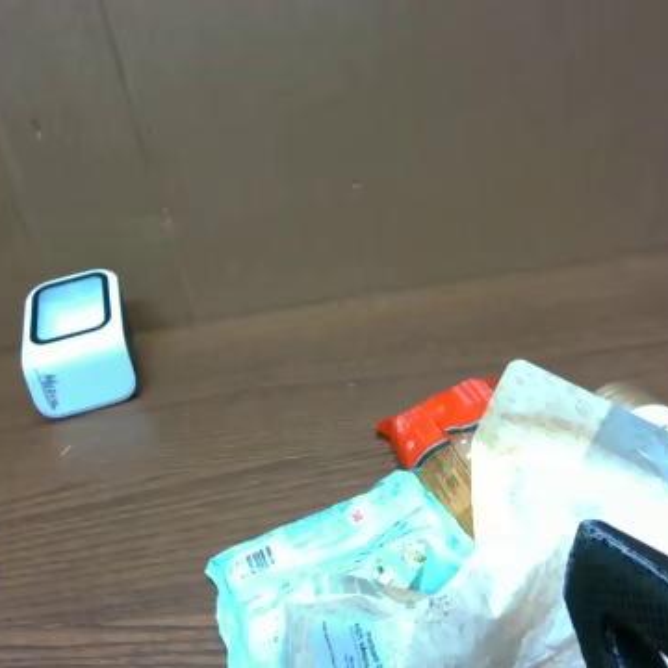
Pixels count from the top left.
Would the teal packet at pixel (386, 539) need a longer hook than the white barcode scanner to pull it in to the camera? no
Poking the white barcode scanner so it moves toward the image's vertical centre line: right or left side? left
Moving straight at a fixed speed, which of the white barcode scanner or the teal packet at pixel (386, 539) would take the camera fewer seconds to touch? the teal packet
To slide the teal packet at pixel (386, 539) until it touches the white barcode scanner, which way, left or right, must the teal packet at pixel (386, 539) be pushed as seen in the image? left
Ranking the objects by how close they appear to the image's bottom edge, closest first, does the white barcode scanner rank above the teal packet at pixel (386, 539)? no
